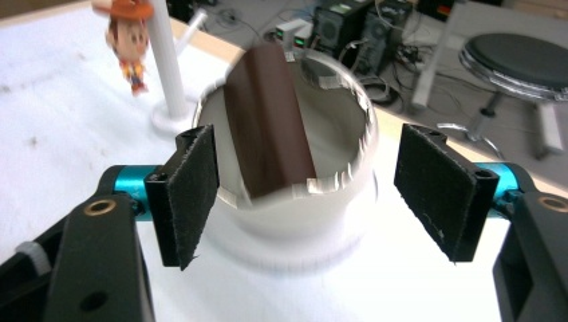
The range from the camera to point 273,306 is 20.1 centimetres.
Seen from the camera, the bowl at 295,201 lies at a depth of 16.0 centimetres.
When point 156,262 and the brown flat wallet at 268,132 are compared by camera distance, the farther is point 156,262.
